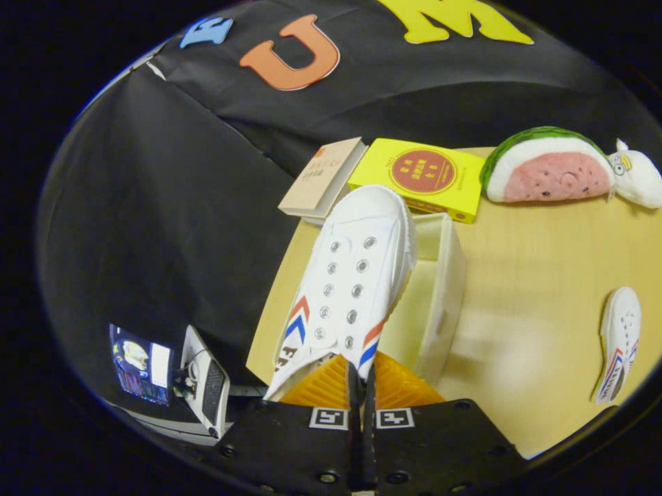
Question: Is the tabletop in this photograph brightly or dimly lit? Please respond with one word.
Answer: Brightly

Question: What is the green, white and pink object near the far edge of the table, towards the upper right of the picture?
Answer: A plush watermelon slice

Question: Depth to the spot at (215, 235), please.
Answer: 817 mm

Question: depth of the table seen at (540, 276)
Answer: 231 mm

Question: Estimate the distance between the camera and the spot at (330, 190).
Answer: 474 mm

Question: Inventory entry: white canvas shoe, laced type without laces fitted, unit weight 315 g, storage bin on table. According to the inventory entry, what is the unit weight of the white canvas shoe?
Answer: 315 g

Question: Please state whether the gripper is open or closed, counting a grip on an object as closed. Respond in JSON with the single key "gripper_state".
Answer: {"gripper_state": "closed"}

